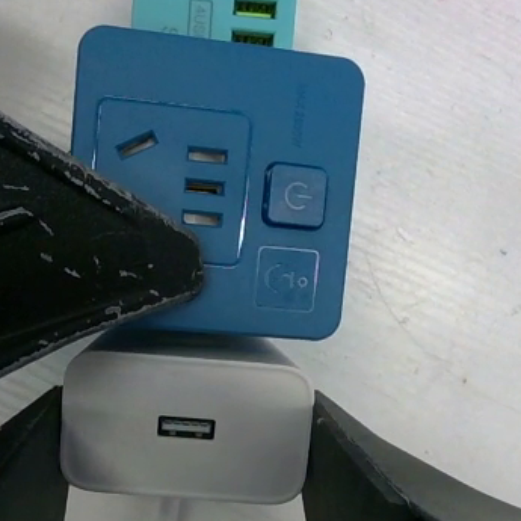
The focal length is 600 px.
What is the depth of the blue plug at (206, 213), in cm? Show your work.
Physical size: about 5.6 cm
Edge pixels: (195, 332), (224, 45)
Size in pixels = sqrt((224 - 195)^2 + (332 - 45)^2) = 288 px
Distance = focal length * physical size / size in pixels = 600 * 5.6 / 288 = 11.7 cm
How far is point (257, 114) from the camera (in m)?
0.116
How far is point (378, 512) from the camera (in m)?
0.084
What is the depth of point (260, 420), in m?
0.124
